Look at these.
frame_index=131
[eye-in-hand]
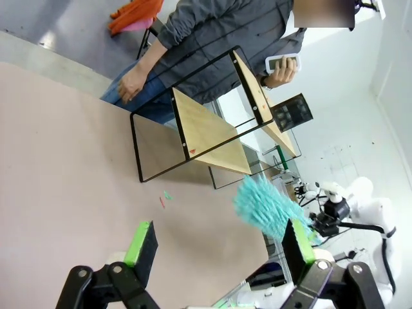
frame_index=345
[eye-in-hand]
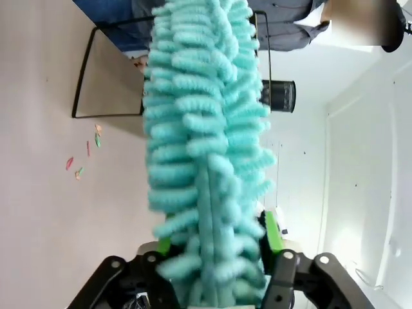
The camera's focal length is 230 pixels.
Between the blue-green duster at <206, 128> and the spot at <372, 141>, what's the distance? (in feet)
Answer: 9.8 feet.
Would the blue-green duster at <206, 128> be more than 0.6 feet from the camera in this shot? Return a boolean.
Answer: False
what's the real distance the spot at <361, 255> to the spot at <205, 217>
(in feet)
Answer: 9.4 feet.
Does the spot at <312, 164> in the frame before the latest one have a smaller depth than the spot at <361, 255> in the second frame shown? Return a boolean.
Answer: False
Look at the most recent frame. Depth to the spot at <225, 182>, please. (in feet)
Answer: 0.4 feet.
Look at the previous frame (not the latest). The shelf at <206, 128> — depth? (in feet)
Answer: 2.2 feet.
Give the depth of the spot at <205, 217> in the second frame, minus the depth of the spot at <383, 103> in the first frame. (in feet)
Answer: -10.1 feet.
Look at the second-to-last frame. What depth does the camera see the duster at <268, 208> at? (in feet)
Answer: 1.6 feet.
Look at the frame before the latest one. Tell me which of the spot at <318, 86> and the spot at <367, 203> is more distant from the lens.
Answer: The spot at <318, 86>.
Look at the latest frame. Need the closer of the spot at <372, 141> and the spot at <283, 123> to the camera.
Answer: The spot at <372, 141>.
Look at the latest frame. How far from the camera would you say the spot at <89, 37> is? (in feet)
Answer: 1.4 feet.
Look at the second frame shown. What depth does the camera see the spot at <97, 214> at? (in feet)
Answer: 1.6 feet.
